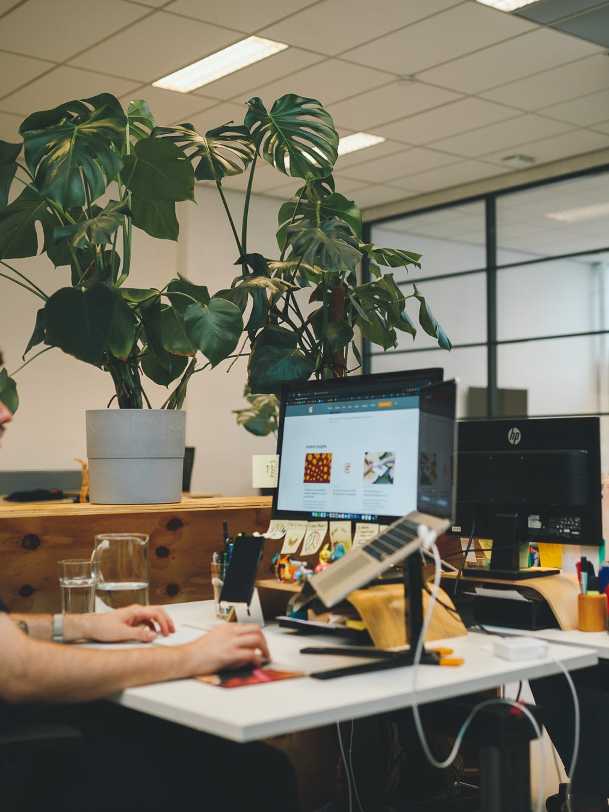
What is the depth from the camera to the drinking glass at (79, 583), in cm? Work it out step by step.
Edges: (75, 559), (79, 613)
Real size across the view ≈ 10.9 cm
Size in the image = sqrt((79 - 75)^2 + (613 - 559)^2) = 54 px
Focal length ≈ 940 px
Distance from the camera = focal length * real size / size in the image = 940 * 10.9 / 54 = 189.7 cm
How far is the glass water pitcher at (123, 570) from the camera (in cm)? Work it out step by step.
Edges: (118, 533), (118, 608)
Real size across the view ≈ 15.3 cm
Size in the image = 608 - 533 = 75 px
Distance from the camera = focal length * real size / size in the image = 940 * 15.3 / 75 = 191.8 cm
